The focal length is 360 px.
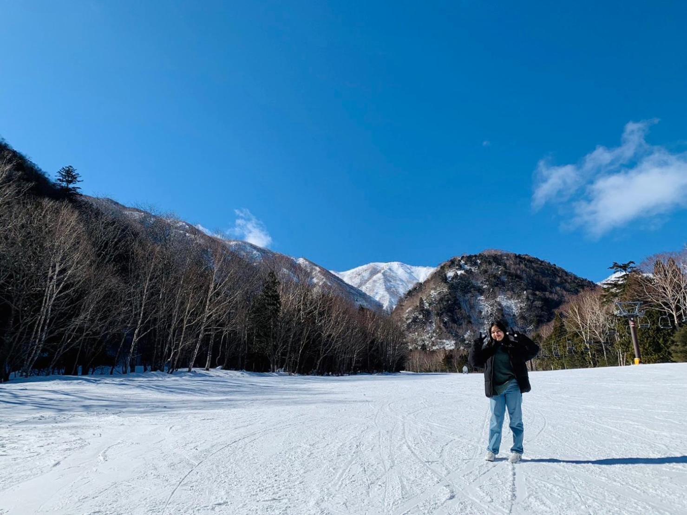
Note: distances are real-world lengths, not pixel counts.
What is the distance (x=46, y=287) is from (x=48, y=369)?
7.90m

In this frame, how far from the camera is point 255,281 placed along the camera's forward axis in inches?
1797

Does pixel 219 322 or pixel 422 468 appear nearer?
pixel 422 468

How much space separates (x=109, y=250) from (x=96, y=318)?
603 centimetres

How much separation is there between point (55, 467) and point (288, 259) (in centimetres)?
4919

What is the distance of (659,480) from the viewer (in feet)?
11.8

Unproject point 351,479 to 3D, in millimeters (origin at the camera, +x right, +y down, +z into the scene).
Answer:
(89, 2361, 3879)

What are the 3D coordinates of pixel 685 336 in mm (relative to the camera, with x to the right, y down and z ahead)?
(32199, 7427, 34312)

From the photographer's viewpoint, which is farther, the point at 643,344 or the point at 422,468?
the point at 643,344

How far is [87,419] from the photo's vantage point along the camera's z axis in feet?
26.2

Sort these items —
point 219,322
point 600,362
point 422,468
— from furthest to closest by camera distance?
point 600,362
point 219,322
point 422,468

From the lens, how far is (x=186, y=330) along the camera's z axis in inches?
1182

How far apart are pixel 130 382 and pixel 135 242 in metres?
15.5

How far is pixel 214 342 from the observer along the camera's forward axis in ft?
150

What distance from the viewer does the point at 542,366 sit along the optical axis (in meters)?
78.4

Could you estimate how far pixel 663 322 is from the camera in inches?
1619

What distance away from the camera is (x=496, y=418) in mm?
4570

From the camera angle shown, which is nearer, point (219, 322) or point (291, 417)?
point (291, 417)

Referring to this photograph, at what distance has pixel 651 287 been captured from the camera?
4247 centimetres

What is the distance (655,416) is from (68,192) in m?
50.0

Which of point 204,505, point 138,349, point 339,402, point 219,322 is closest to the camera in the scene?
point 204,505

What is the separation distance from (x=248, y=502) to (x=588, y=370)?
29.7 metres

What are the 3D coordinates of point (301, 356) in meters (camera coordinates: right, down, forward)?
(-5.49, 12.85, 47.38)
